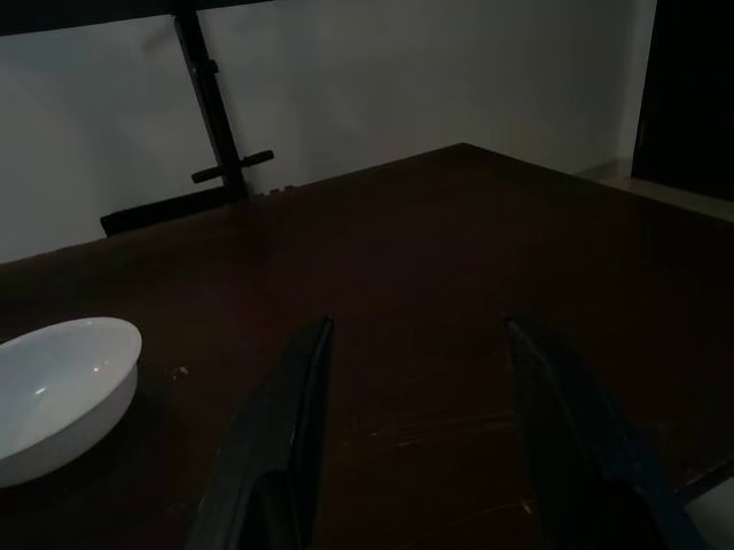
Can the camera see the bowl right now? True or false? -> true
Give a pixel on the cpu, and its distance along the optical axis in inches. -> not in the image
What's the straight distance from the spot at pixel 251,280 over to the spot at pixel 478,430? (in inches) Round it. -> 11 inches
